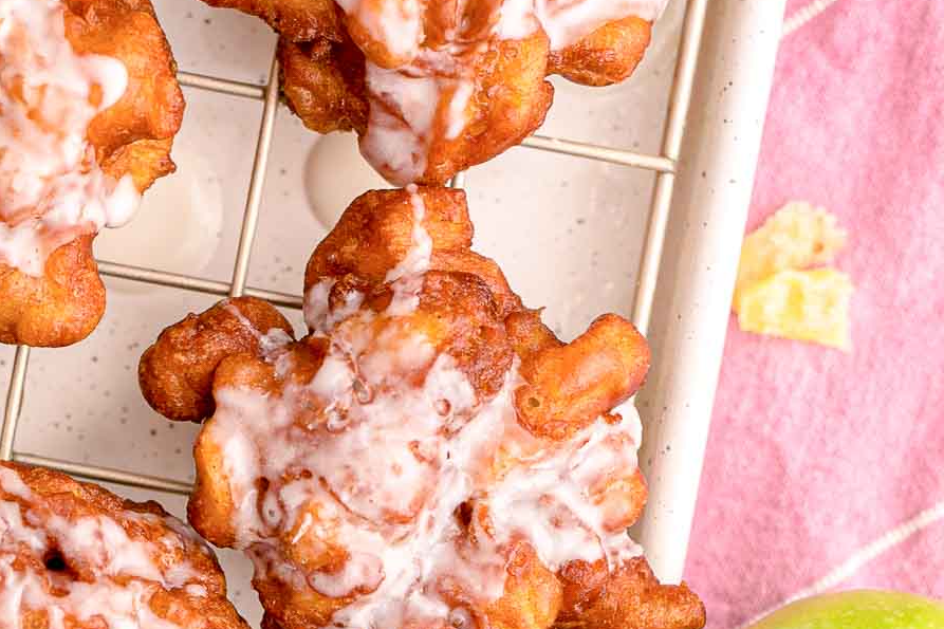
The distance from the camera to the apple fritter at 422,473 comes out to 45.9 centimetres.
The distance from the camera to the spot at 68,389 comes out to 50.4 centimetres.
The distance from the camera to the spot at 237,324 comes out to 47.6 centimetres.
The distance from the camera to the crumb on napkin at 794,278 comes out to 53.0 centimetres.
